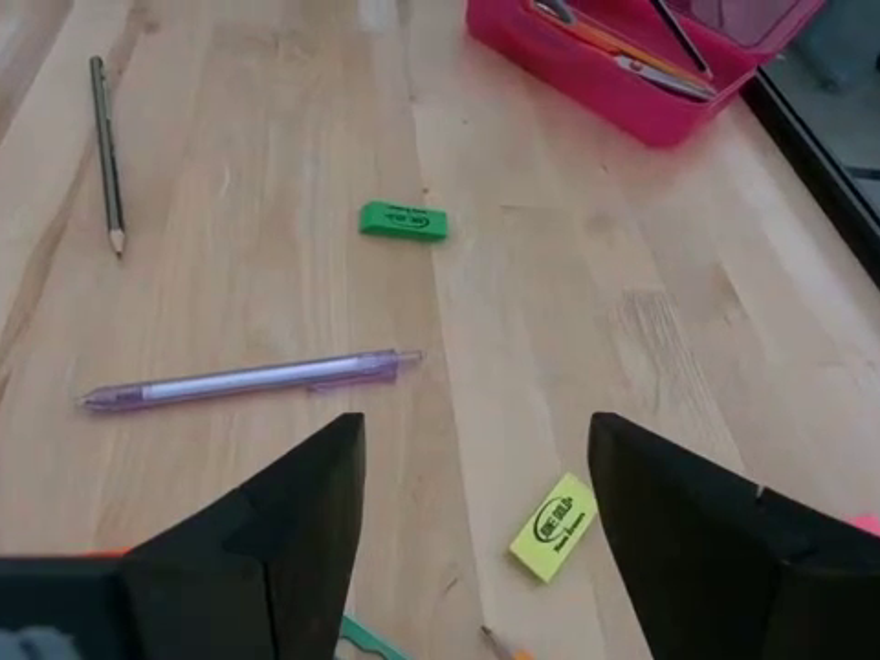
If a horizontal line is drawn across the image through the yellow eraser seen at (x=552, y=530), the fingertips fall above it.
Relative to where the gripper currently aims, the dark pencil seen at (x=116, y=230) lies 16.0 centimetres to the left and 0.1 centimetres up.
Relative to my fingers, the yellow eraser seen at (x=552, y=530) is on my right.
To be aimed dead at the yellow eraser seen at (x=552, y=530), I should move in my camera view down.
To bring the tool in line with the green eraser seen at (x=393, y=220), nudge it left.
